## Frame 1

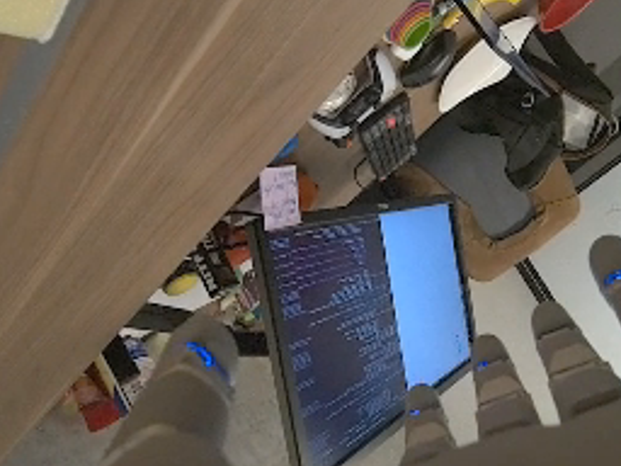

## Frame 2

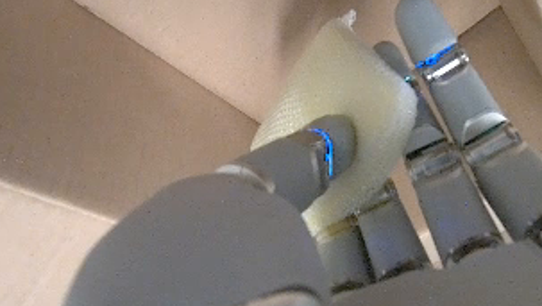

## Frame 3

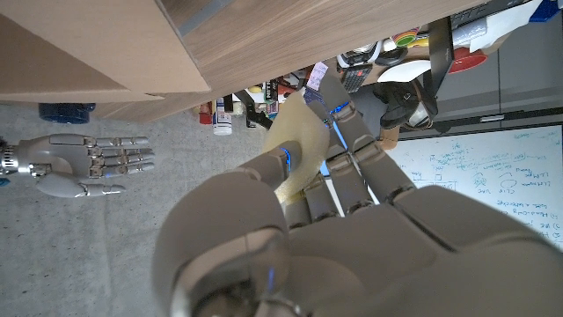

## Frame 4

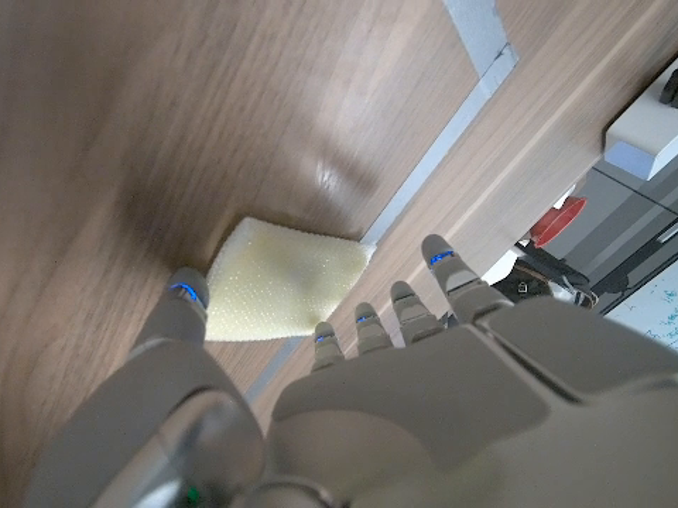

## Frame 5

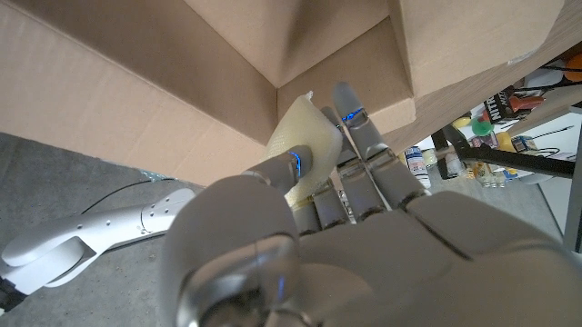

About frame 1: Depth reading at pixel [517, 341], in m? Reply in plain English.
Pixel [517, 341] has a depth from the camera of 1.94 metres.
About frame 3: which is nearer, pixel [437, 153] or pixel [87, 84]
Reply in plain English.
Pixel [437, 153] and pixel [87, 84] differ in depth, and the closer of them is pixel [87, 84].
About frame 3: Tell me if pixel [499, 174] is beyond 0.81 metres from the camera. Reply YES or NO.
YES
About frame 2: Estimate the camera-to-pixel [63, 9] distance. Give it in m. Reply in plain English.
The estimated depth of pixel [63, 9] from the camera is 0.26 metres.
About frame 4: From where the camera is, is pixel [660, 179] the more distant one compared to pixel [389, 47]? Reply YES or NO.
YES
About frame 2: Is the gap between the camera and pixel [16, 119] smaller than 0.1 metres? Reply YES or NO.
NO
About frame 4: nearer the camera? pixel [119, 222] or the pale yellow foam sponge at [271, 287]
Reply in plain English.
Looking at pixel [119, 222] and the pale yellow foam sponge at [271, 287], the camera sits closer to pixel [119, 222].
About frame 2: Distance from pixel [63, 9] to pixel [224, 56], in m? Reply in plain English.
Straight-line distance, pixel [224, 56] to pixel [63, 9]: 0.10 metres.
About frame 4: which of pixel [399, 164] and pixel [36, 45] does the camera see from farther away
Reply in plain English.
Out of pixel [399, 164] and pixel [36, 45], the one further from the camera is pixel [399, 164].
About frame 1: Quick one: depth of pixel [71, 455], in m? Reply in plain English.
Along the camera's viewing axis, pixel [71, 455] is 1.29 metres out.
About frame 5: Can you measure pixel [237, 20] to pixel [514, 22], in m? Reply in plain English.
The actual distance between pixel [237, 20] and pixel [514, 22] is close to 0.28 metres.
